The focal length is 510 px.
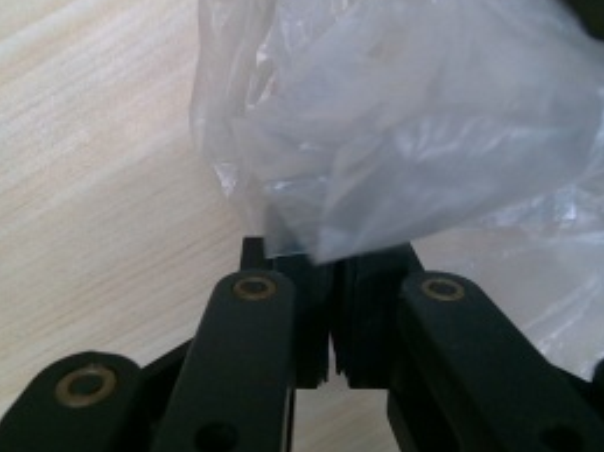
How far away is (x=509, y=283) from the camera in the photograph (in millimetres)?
114

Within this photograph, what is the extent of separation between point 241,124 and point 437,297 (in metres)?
0.060

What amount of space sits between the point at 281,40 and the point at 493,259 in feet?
0.226

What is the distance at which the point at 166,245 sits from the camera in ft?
0.418

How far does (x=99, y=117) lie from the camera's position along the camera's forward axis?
0.419ft

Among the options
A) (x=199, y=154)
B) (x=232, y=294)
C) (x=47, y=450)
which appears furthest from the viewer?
(x=199, y=154)

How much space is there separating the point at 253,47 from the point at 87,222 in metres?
0.061

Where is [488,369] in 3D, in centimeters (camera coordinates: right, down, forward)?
(2.2, 1.7, 6.1)

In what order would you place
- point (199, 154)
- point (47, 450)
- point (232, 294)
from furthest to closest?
point (199, 154) > point (232, 294) > point (47, 450)

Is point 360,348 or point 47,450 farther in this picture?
point 360,348

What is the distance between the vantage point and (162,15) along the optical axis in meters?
0.128

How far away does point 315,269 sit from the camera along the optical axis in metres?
0.092

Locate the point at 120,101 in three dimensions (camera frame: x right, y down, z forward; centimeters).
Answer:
(-4.7, -3.2, 12.8)

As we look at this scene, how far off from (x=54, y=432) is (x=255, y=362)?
2.3 centimetres

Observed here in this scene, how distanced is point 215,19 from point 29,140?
5.8 centimetres

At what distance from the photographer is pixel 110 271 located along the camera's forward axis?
0.127m

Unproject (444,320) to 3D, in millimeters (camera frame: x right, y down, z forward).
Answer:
(20, 13, 71)

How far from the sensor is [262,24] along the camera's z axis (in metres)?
0.113

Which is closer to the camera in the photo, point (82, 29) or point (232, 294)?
point (232, 294)

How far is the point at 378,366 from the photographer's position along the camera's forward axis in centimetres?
8.6

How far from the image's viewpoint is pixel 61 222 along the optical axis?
12.8cm

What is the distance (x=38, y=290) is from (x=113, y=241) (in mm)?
23
